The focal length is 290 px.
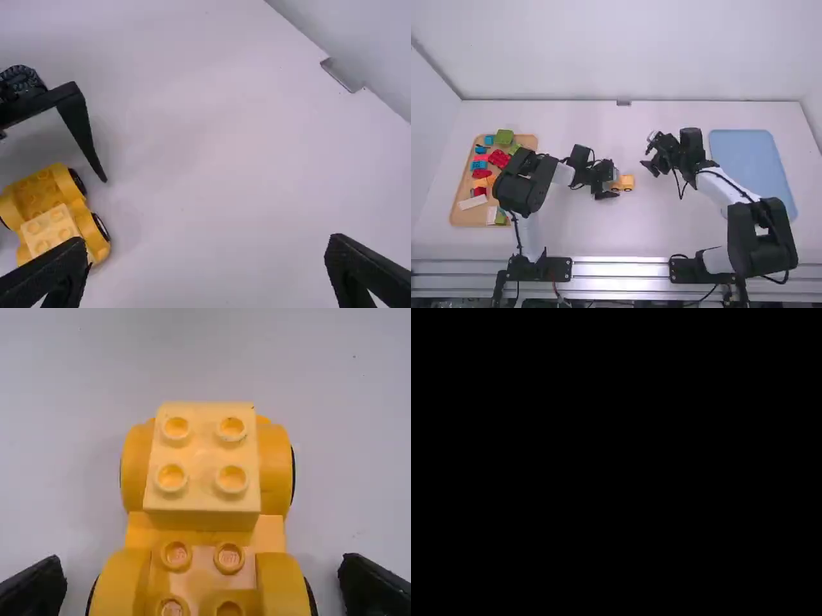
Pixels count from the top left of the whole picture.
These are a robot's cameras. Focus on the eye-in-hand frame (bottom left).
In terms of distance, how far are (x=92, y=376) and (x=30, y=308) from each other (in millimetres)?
88

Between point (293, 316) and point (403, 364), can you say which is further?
point (293, 316)

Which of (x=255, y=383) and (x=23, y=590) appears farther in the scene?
(x=255, y=383)

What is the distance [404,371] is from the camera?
151 mm

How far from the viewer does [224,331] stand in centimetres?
17.2

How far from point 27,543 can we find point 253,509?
9.4 cm

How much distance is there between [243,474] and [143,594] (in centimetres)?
4.3

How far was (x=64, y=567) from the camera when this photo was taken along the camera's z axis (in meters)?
0.107

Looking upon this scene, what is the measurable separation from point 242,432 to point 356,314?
14.7cm

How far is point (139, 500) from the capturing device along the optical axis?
0.304 ft

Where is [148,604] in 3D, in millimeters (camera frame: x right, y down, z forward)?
(-16, 40, 78)

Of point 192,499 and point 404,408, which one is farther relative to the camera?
point 404,408

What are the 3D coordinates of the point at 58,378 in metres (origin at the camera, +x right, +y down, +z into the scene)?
(-0.082, -0.047, 0.157)

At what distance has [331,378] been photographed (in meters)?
0.150

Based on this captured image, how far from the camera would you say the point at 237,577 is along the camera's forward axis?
0.083 metres

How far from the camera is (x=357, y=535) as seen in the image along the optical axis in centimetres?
10.9

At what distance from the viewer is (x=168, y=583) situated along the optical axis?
0.082 metres

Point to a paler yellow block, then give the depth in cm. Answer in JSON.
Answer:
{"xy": [203, 457], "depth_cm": 8.2}
